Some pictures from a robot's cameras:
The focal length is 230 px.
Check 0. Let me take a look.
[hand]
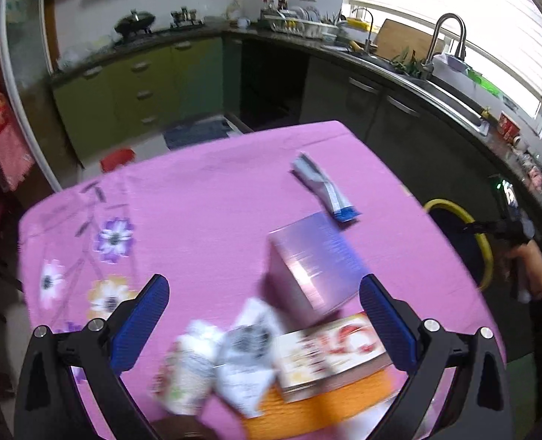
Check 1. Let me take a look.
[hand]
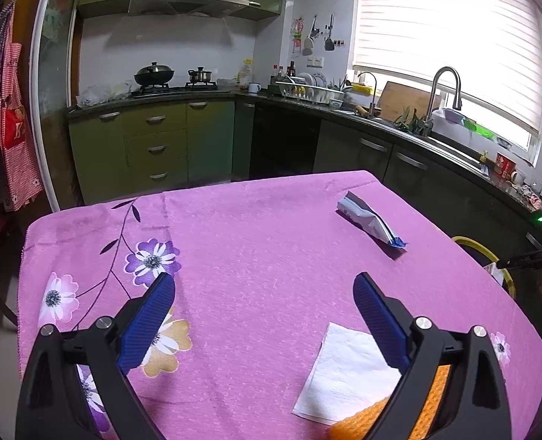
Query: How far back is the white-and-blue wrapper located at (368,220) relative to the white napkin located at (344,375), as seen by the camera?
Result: 16.5 cm
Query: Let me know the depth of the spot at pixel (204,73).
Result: 155.4 cm
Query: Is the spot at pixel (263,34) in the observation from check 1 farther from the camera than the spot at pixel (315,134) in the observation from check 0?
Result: yes
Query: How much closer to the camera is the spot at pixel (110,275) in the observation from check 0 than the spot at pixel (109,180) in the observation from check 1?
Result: 111.5 cm
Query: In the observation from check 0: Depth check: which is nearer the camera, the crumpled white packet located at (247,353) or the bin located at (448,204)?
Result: the crumpled white packet
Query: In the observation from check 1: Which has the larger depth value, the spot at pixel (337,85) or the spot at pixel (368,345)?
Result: the spot at pixel (337,85)
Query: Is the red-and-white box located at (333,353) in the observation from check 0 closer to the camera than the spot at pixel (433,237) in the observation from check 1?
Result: yes
